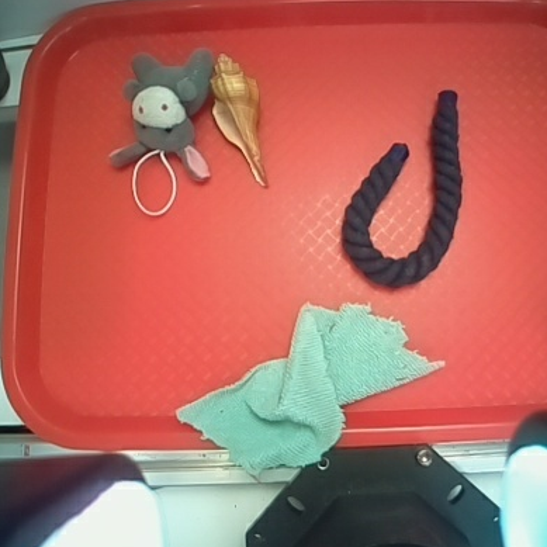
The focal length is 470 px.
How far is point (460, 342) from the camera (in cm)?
28.9
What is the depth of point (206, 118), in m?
0.307
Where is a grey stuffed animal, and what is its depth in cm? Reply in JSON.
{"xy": [166, 107], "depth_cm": 27.3}
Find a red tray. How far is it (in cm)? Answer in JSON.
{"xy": [92, 343], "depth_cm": 28.9}
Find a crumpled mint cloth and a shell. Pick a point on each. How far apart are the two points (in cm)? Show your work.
Crumpled mint cloth: at (308, 385), depth ≈ 26.9 cm
Shell: at (239, 114), depth ≈ 28.3 cm
Offset across the image ≈ 16.9 cm
Depth offset = 28.3 − 26.9 = 1.4 cm
Distance = √(offset across the image² + depth offset²) = √(16.9² + 1.4²) = 17.0 cm
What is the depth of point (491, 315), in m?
0.291
